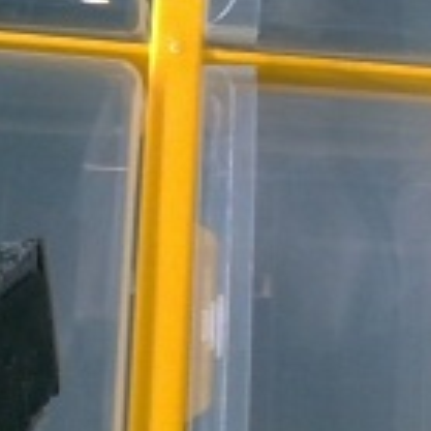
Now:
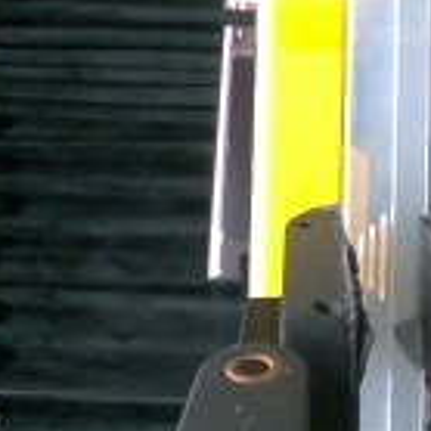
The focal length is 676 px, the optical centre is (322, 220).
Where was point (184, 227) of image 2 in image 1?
hidden
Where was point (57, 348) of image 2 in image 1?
out of view
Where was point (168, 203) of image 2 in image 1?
hidden
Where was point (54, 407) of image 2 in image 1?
out of view
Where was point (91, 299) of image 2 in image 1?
out of view
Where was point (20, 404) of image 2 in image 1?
out of view
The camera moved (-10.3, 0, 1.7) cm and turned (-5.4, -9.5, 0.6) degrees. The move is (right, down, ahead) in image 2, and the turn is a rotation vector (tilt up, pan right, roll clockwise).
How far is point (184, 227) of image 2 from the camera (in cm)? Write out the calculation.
Same point in image 1: hidden, so can't triangulate
Depth ≈ 199.4 cm
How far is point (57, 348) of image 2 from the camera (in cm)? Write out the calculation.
Same point in image 1: out of view, so can't triangulate
Depth ≈ 198.2 cm
